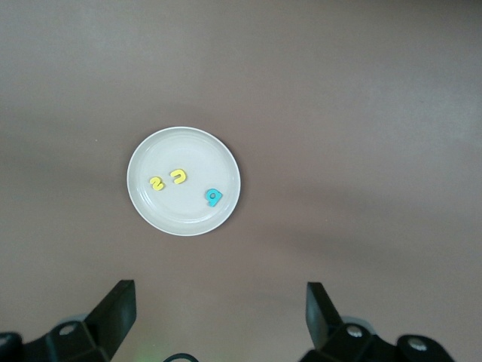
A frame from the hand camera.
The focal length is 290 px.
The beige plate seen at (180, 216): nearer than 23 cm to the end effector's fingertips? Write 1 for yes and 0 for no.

0

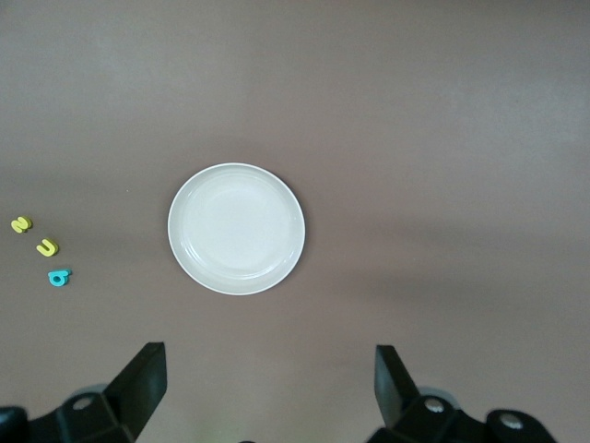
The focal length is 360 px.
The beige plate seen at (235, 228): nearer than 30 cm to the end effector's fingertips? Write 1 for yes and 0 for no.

0

